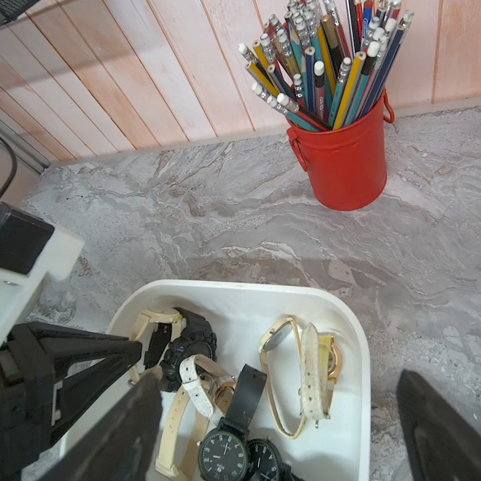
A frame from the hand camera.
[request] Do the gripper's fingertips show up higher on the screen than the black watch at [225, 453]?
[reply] Yes.
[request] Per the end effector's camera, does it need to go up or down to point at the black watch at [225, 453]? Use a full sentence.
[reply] In this camera frame, the fingers aim at the black watch at [225, 453] once they move down.
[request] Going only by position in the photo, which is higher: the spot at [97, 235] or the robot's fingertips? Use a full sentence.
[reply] In the photo, the spot at [97, 235] appears higher than the robot's fingertips.
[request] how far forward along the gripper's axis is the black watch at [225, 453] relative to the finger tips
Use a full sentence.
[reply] Counting only the direction the gripper points, the black watch at [225, 453] is ahead of the jaw tips by 2.8 inches.
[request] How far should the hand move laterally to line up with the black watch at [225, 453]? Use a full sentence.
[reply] With respect to the gripper tips, the lateral displacement of the black watch at [225, 453] is 1.8 inches left.
